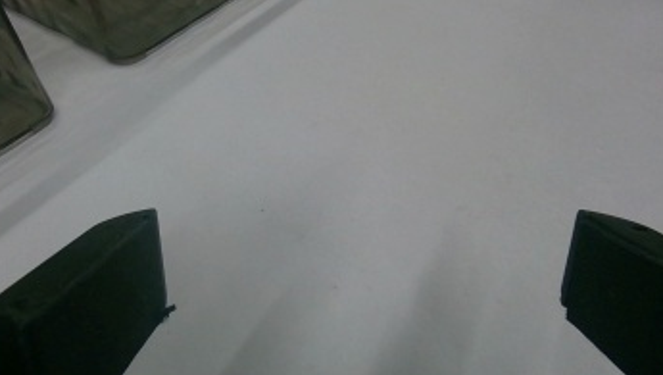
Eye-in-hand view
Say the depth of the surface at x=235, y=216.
Approximately 151 mm.

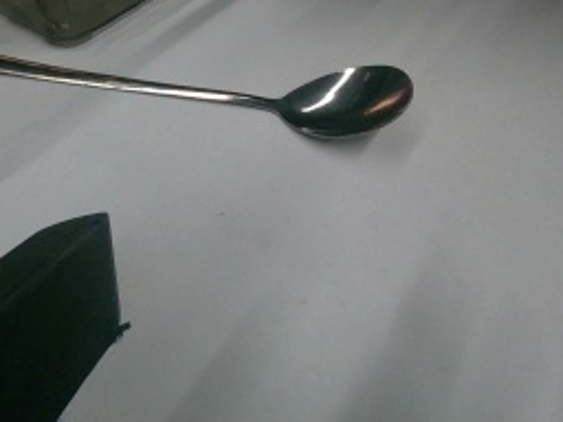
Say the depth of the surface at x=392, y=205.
Approximately 165 mm.

